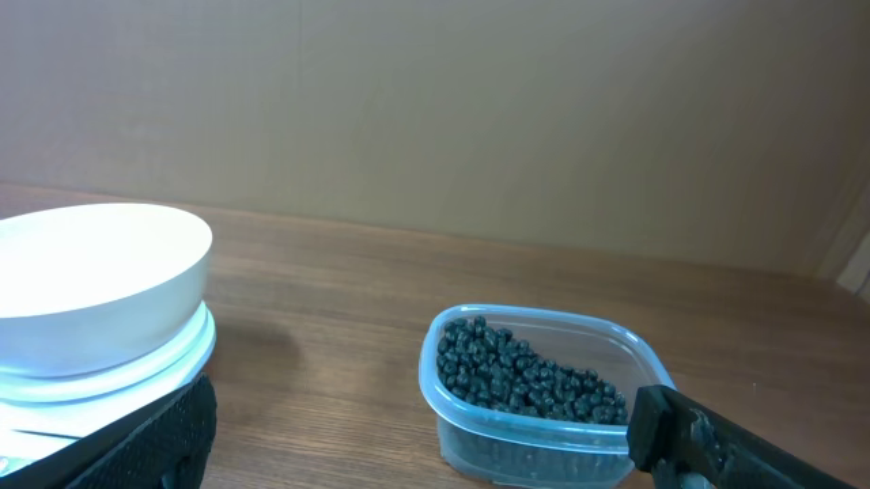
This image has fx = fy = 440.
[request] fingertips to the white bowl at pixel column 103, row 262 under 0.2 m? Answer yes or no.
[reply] No
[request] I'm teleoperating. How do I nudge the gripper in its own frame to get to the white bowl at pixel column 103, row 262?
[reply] Left by 0.278 m; down by 0.097 m; forward by 0.256 m
